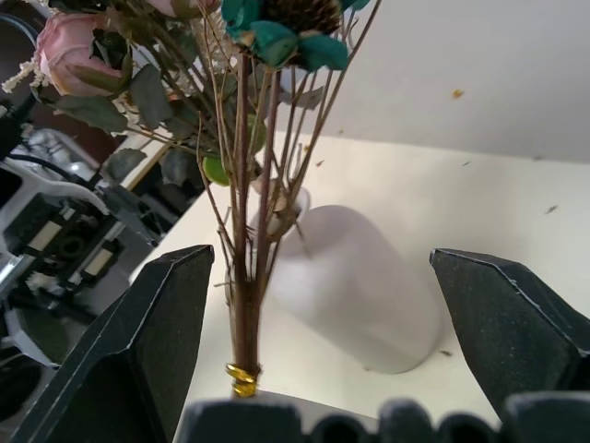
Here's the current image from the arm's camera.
the spot at x=340, y=301 vs the spot at x=101, y=48 nearer camera: spot at x=101, y=48
3D distance between the spot at x=340, y=301 and the spot at x=101, y=48 (inches): 7
lens-to-spot at x=353, y=246 distance (inches): 8
the spot at x=68, y=36 observed depth (inches): 7
viewer distance to the spot at x=85, y=57 (inches): 7
camera range to the spot at x=121, y=38 (inches): 7
straight-line distance the spot at x=353, y=246 to the spot at x=49, y=48 (inches): 7
